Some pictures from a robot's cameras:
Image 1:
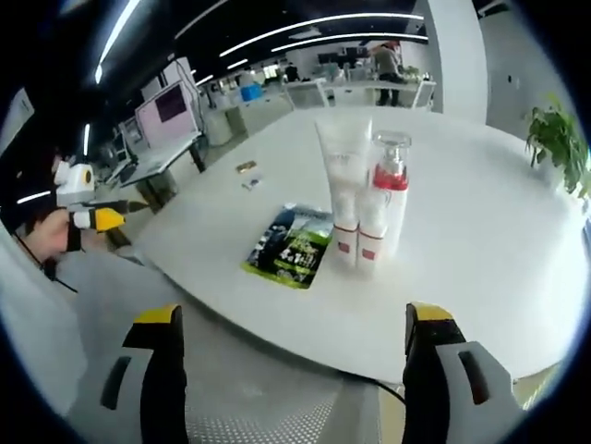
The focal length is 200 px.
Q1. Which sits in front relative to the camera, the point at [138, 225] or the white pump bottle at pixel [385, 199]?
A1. The white pump bottle at pixel [385, 199].

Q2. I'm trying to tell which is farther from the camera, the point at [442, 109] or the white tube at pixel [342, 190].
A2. The point at [442, 109].

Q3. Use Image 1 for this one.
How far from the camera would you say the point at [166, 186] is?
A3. 169.5 cm.

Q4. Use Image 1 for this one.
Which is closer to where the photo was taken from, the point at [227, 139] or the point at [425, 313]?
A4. The point at [425, 313].

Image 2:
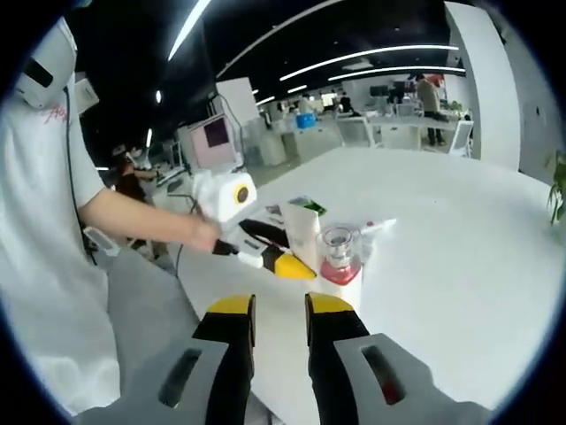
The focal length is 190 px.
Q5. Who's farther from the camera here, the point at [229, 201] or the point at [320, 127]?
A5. The point at [320, 127].

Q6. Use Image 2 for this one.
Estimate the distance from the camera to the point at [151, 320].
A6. 25.3 cm.

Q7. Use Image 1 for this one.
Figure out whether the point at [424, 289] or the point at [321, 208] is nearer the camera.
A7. The point at [424, 289].

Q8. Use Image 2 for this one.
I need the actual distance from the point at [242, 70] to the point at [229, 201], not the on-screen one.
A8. 534.3 cm.

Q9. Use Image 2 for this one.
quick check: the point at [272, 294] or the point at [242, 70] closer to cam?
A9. The point at [272, 294].

